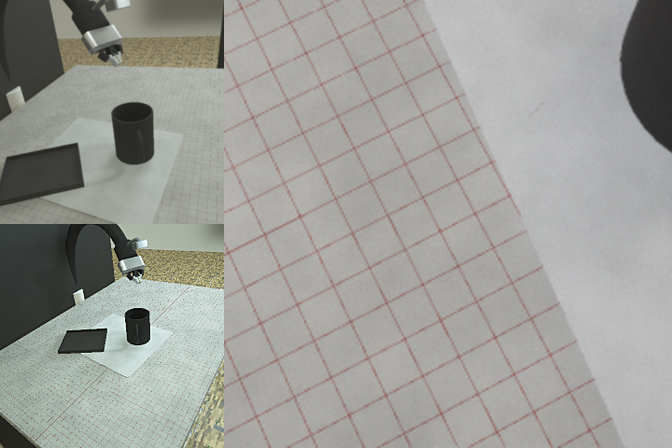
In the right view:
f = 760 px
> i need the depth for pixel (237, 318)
About 27.5 cm.
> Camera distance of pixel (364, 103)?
About 28.8 cm.
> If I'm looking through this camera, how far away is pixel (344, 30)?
About 29.4 cm.
